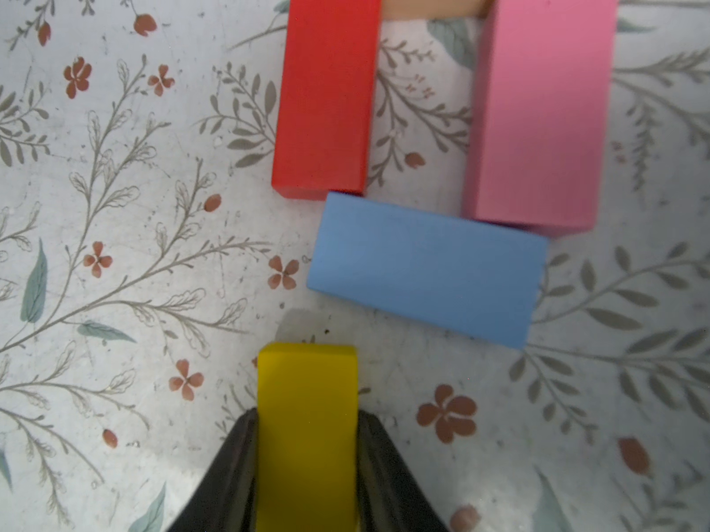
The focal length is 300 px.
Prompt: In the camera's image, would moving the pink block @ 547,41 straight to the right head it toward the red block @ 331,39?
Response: no

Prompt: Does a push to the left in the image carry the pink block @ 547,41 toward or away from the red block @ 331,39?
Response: toward

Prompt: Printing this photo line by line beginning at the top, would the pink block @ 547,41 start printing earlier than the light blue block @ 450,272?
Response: yes

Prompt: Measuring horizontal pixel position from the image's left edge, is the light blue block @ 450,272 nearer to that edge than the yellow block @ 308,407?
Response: no

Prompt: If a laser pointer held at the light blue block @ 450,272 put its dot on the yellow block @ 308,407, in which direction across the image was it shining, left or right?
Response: left

